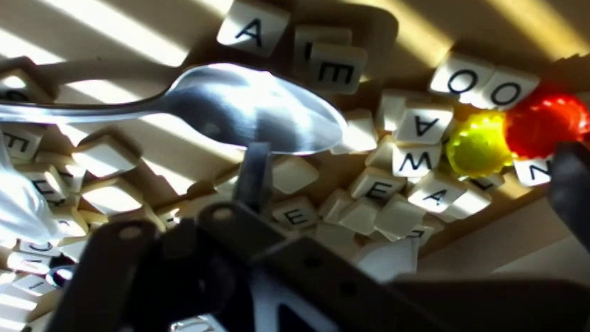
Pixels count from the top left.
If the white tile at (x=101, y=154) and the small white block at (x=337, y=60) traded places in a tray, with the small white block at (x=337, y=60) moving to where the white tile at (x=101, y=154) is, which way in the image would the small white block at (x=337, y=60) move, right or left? Left
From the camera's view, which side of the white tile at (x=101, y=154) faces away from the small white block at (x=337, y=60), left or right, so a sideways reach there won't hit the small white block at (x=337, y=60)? Left
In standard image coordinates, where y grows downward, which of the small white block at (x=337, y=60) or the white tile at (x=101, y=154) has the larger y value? The white tile
